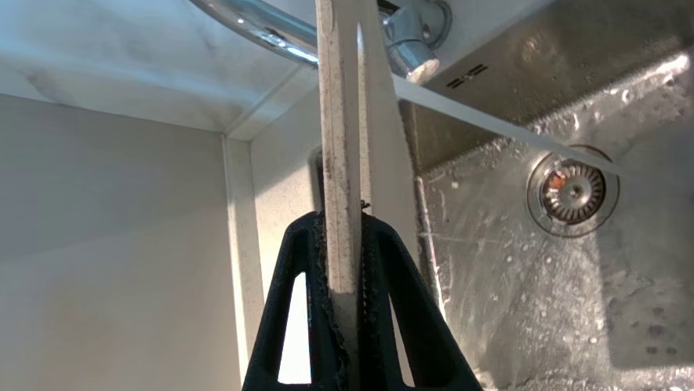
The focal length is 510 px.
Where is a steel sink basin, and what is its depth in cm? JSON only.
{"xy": [617, 311], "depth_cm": 58.1}
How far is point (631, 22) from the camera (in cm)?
49.2
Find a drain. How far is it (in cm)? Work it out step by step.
Position in the image: (572, 191)
Edges: (528, 183), (609, 214)
Size in the image = sqrt((609 - 528)^2 + (214 - 183)^2) = 87 px
True size: about 10.7 cm
Distance = focal length * true size / size in the image = 510 * 10.7 / 87 = 62.7 cm
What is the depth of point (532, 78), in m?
0.577
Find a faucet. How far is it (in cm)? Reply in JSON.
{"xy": [415, 16], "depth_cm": 49.7}
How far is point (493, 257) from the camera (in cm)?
71.7
